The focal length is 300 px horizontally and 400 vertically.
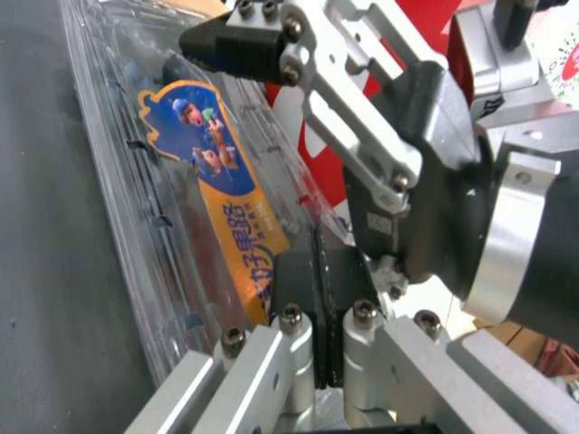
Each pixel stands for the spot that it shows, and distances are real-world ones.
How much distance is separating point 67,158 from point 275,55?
0.381 ft

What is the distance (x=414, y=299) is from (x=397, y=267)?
14.7cm

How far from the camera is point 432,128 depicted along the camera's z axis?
3.19 inches

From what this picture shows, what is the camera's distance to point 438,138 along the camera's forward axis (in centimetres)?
8.2

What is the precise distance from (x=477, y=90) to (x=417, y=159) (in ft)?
0.170

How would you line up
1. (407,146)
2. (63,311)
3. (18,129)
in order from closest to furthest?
(407,146) → (63,311) → (18,129)

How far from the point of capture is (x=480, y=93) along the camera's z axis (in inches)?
4.39

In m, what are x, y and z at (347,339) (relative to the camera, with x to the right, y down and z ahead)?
(0.017, 0.027, 0.087)

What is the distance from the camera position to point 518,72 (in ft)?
0.350

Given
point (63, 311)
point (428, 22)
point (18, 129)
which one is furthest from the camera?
point (428, 22)

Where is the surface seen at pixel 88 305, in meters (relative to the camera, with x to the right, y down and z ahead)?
(-0.077, 0.025, 0.110)

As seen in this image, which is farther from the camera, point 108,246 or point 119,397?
point 108,246

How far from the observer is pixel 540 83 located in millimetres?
107

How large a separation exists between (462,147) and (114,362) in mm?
130

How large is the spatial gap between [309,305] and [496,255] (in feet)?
0.193

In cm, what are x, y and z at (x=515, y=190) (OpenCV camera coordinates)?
(6.7, -0.6, 8.6)

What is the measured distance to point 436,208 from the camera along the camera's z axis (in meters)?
0.095

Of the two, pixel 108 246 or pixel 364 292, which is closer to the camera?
pixel 364 292

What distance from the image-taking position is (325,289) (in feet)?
0.335

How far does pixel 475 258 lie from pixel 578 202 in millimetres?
28

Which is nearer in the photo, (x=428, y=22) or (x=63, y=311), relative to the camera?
(x=63, y=311)

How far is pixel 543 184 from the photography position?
3.28 inches

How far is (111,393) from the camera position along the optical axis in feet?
0.329
